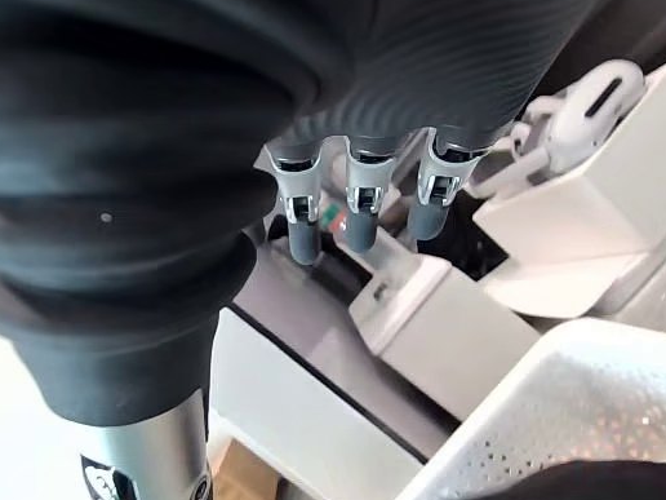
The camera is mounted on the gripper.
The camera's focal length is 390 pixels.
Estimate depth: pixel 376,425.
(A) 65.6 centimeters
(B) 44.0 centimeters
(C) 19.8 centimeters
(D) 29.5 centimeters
(B)
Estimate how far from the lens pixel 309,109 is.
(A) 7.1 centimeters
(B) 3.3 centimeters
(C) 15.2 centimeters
(A)
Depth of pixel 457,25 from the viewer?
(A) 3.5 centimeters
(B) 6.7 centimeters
(B)
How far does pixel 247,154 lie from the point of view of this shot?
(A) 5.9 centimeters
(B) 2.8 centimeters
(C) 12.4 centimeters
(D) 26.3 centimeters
(A)
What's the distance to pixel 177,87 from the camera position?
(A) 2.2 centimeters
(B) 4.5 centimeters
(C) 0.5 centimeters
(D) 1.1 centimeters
(B)
